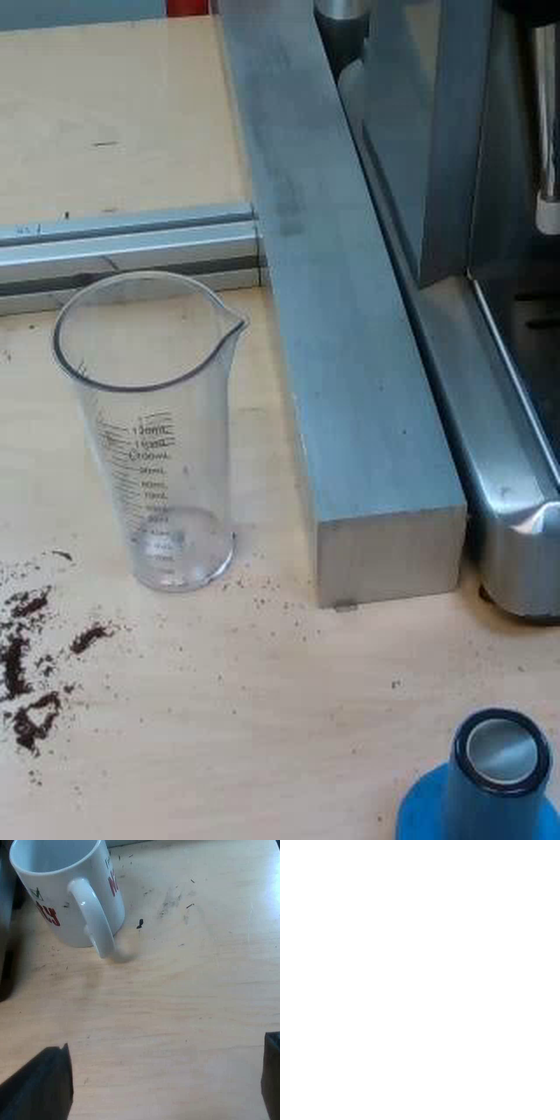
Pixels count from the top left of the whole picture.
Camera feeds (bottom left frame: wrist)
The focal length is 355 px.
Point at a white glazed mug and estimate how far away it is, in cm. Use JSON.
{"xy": [65, 886], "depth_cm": 29.5}
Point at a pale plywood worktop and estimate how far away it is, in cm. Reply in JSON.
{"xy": [199, 986], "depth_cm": 32.1}
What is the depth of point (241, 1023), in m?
0.295
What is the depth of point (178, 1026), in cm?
30.2
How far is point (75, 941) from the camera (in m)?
0.355
